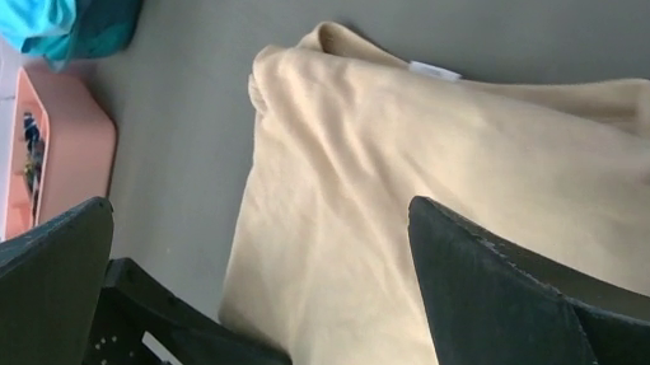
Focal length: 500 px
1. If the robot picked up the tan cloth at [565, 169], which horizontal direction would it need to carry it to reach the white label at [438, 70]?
left
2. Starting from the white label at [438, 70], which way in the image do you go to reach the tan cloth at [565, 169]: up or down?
down
